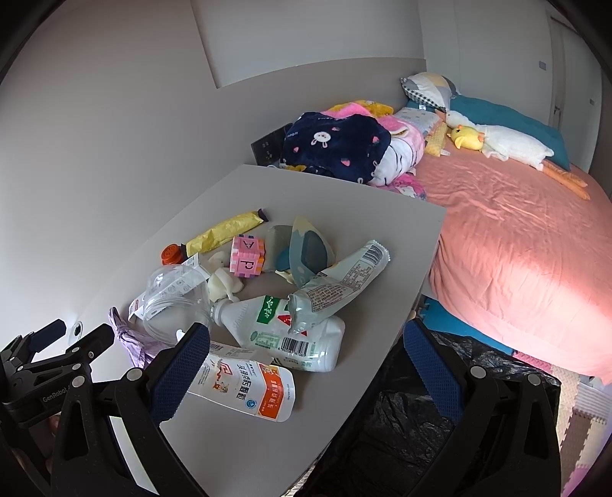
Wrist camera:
(1) How far does the camera sit from the spot at (304, 359), in millimeters? Leave out the unit.
Solution: 191
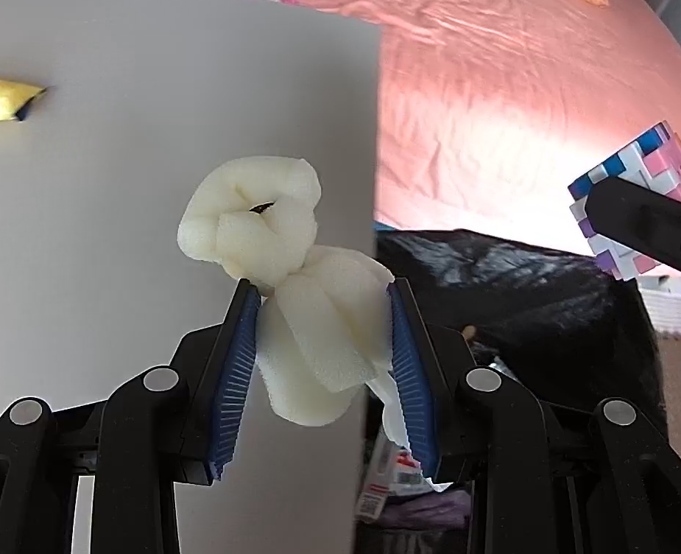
(2) How far does the camera sit from the spot at (509, 235), in millimeters? Leave out the unit.
Solution: 1079
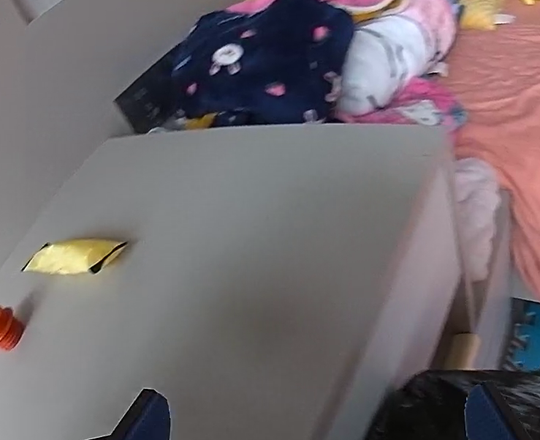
(3) How far does the camera sit from the spot at (143, 99), in millimeters? Leave out the unit.
Solution: 671
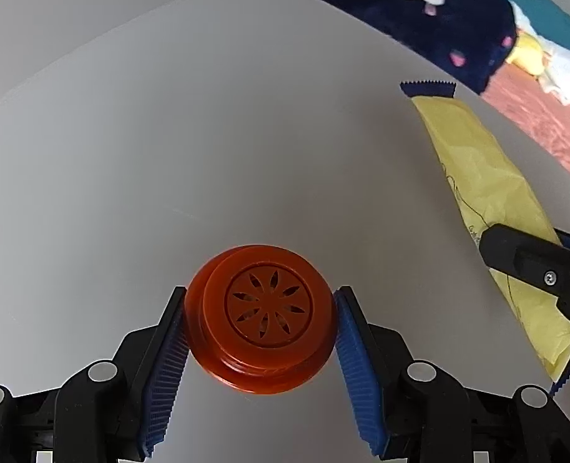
(4) How far does the camera sit from the spot at (380, 100), in millimeters? Leave out the unit.
Solution: 272
